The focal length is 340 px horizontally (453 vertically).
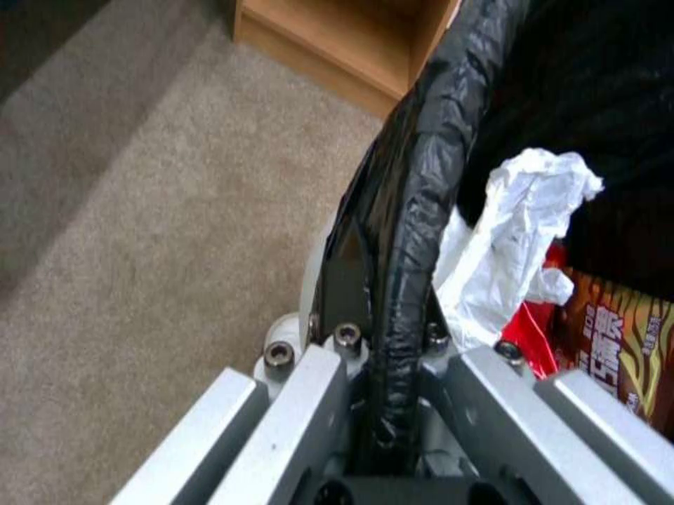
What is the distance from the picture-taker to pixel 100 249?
0.451 metres

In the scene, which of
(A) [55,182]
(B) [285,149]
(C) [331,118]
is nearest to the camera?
(A) [55,182]

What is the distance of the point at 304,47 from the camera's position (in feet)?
2.357

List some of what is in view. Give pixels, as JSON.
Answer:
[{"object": "red snack packet", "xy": [618, 337]}]

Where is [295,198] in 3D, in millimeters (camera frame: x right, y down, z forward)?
(-71, -71, 605)

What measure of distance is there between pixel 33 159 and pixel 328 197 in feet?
1.436

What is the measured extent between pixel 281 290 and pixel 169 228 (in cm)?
17.6

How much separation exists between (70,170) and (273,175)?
0.296 m

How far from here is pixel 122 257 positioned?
45.7 centimetres

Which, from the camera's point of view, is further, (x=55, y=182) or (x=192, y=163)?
(x=192, y=163)

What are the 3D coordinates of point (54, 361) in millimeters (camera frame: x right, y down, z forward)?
(-317, 93, 381)

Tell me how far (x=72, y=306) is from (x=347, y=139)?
515mm

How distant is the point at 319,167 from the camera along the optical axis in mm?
656

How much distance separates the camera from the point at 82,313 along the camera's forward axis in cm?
41.2

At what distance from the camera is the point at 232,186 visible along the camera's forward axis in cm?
56.9

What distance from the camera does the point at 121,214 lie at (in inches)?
18.97

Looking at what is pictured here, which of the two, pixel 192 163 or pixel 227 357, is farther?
pixel 192 163

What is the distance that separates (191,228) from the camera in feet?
1.674
